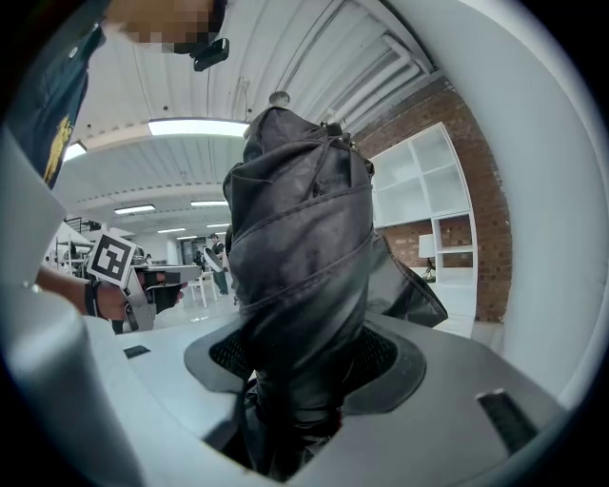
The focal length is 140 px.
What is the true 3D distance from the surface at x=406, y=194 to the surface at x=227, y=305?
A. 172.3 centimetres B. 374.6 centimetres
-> B.
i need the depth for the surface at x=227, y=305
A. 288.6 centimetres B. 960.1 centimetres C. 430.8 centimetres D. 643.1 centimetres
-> A.
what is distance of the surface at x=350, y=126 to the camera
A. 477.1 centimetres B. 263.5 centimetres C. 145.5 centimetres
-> C.
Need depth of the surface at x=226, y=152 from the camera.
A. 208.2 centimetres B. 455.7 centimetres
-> A.
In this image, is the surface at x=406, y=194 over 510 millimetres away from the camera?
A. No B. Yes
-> B.
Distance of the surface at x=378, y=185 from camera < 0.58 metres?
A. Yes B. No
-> B.
